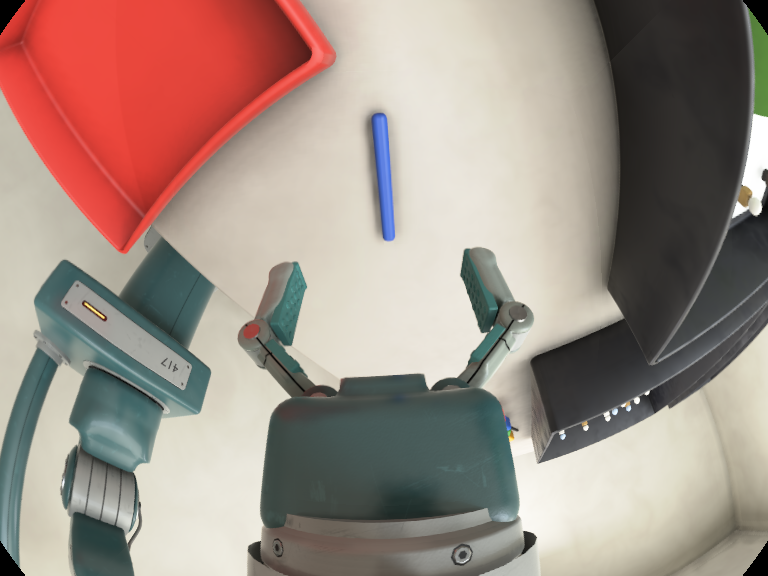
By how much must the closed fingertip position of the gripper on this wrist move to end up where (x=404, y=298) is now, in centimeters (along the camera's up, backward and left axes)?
(-2.0, -15.8, -2.2)

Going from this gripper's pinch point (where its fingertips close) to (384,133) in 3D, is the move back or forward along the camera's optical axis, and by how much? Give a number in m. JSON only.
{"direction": "forward", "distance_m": 0.034}

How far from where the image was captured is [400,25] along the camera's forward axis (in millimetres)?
109

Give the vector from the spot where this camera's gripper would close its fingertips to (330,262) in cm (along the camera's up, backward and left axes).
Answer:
(1.3, -12.1, 4.6)

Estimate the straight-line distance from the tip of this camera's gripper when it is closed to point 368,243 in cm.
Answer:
11.2

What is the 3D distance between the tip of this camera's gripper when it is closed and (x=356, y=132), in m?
0.102

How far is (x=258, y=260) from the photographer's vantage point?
23.5cm

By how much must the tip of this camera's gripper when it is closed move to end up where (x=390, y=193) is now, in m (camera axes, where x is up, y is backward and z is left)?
(0.056, -0.066, -0.006)

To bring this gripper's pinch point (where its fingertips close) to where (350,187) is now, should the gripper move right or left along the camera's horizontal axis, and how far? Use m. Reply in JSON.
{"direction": "left", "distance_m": 0.023}

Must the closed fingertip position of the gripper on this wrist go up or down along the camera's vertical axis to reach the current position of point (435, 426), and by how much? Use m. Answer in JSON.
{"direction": "down", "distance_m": 0.038}

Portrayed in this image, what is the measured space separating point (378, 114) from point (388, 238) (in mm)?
95

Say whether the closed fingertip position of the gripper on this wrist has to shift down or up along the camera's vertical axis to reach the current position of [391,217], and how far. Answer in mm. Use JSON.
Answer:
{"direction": "up", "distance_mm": 42}

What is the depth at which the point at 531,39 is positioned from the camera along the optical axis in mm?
107

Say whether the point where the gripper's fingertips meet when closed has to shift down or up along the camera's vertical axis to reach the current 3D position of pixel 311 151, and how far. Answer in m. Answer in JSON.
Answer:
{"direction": "up", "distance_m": 0.083}

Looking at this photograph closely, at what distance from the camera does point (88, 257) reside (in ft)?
1.922

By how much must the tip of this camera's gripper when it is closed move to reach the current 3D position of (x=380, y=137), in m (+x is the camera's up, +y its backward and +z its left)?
(0.084, -0.035, 0.001)

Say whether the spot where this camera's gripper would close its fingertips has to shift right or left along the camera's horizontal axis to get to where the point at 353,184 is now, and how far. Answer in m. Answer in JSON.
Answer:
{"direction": "left", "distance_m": 0.021}

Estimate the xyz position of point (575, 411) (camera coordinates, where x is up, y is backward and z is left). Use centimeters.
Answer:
(-17.4, -29.8, -26.9)
